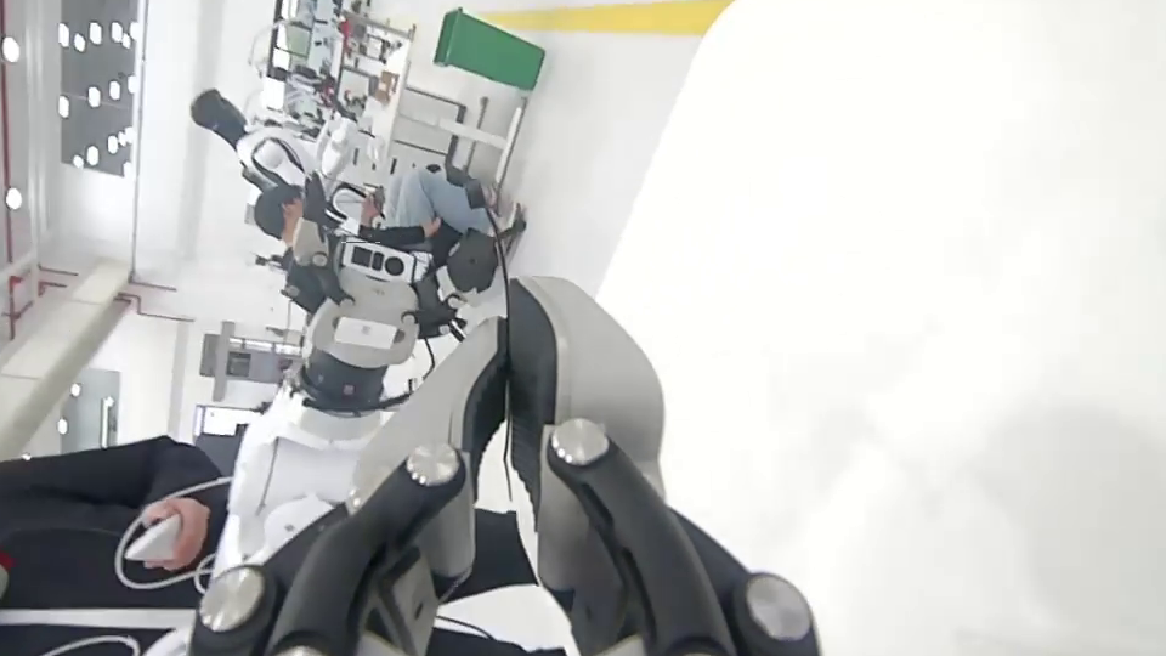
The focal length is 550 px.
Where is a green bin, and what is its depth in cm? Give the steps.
Pixel: (486, 49)
Edges: (440, 34), (542, 67)
Apparent size = √((542 − 440)² + (67 − 34)²) = 107 px
Real size ≈ 48.4 cm
Distance = focal length × real size / apparent size = 550 × 48.4 / 107 = 248.8 cm
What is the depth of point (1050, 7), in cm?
25.3
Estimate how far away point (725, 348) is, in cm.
40.0
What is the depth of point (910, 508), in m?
0.27
